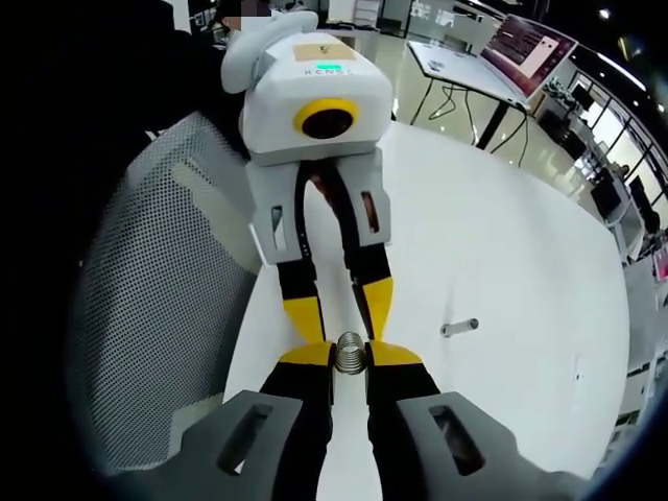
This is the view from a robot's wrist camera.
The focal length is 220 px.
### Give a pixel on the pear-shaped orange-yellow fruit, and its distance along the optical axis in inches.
There isn't a pear-shaped orange-yellow fruit in this view.

### As seen in the photo, which lies farther from the camera: the spot at pixel column 434, row 283 or the spot at pixel column 173, row 187?
the spot at pixel column 434, row 283

### Which one is more in the foreground, the spot at pixel column 504, row 129 or the spring?
the spring

